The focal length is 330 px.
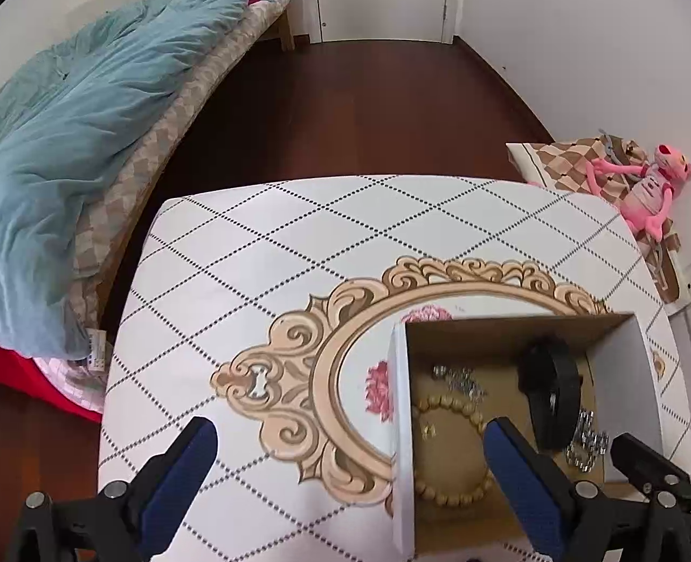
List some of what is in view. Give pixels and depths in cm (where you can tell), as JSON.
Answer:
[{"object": "open cardboard box", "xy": [621, 378], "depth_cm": 17.4}, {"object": "black band", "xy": [551, 389]}, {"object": "wooden bead bracelet", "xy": [448, 500]}, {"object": "blue duvet", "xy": [49, 146]}, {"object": "patterned table", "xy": [249, 292], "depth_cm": 27.2}]

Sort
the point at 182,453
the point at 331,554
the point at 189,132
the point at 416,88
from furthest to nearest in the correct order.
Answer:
the point at 416,88 > the point at 189,132 > the point at 331,554 > the point at 182,453

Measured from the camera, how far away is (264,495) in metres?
0.19

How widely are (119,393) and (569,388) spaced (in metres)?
0.34

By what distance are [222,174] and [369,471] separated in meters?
1.10

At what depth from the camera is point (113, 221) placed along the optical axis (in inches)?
15.14

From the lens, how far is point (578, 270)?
0.27 metres

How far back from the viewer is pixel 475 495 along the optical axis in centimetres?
17.2

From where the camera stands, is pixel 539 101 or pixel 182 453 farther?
pixel 539 101

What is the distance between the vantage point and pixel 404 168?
1029mm

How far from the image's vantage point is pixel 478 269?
272 mm

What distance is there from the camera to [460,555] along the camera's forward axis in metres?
0.15

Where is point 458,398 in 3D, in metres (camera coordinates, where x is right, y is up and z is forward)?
(0.080, -0.081, 0.213)

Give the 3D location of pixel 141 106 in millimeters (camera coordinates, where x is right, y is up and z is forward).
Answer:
(-323, 293, 404)

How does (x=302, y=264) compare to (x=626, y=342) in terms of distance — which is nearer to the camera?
(x=626, y=342)

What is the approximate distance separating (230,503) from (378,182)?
31.9 cm

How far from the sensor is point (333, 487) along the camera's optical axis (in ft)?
0.62

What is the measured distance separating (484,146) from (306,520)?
127.6 centimetres
